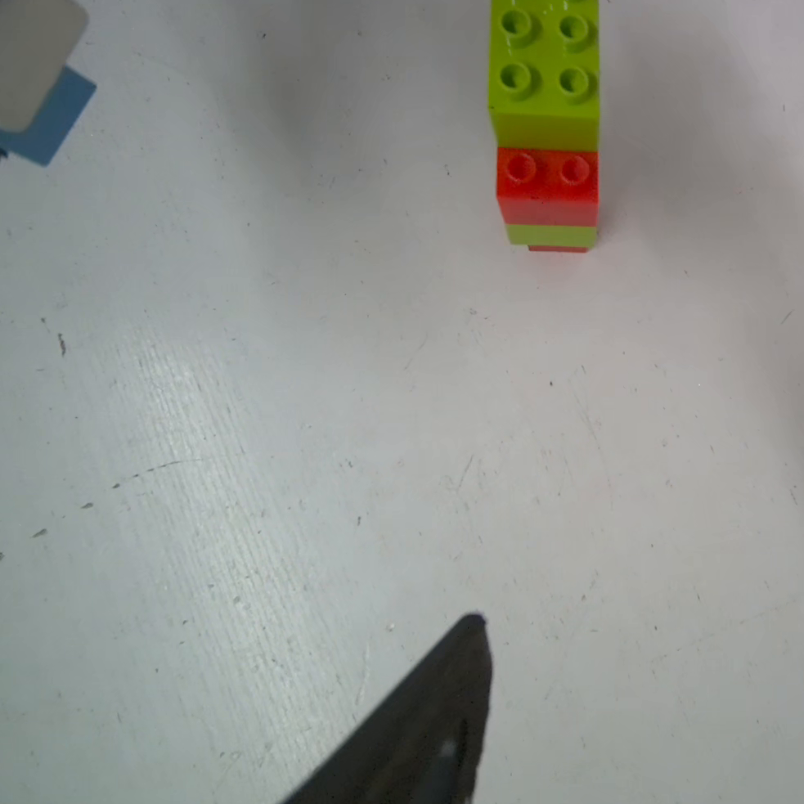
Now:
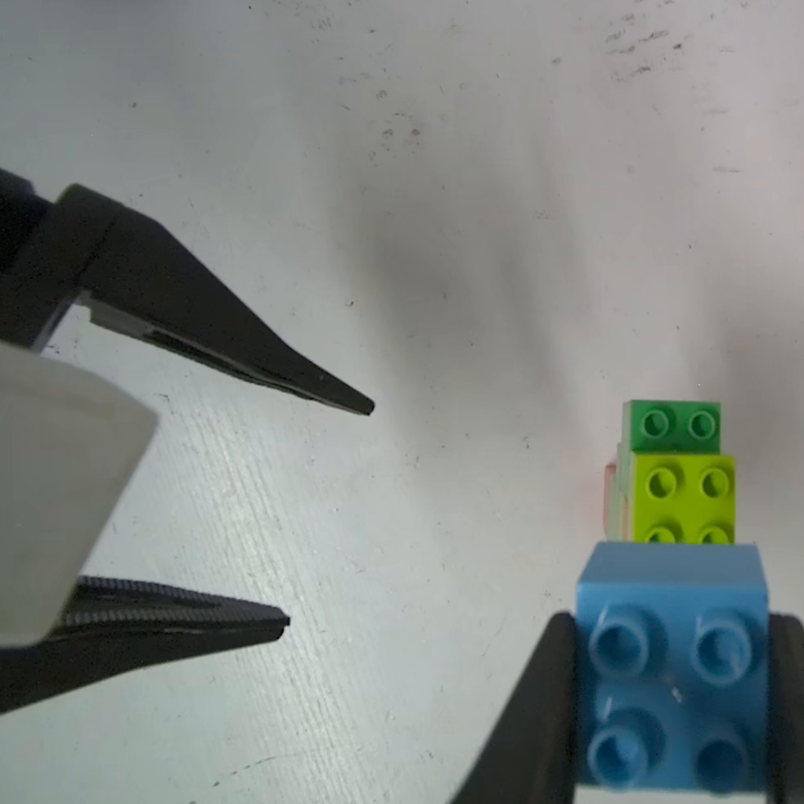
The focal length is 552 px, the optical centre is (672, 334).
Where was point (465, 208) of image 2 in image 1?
out of view
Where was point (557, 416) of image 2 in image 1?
[478, 147]
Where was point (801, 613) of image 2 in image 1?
[738, 340]
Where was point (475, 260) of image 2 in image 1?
[391, 3]
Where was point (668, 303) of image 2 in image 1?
hidden
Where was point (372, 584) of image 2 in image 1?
[286, 296]
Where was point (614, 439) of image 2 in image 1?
hidden
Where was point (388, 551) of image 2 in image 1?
[303, 266]
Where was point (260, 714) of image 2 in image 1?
[165, 418]
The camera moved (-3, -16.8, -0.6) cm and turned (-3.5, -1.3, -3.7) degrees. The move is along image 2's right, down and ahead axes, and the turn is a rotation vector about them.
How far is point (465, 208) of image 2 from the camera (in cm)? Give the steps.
In image 1: out of view, so can't triangulate
Depth by eye ~ 31.9 cm
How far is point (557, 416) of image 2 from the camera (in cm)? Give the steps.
In image 1: (478, 147)
Lens distortion: small, but non-square pixels can throw off triangulation
Depth by eye ~ 31.4 cm
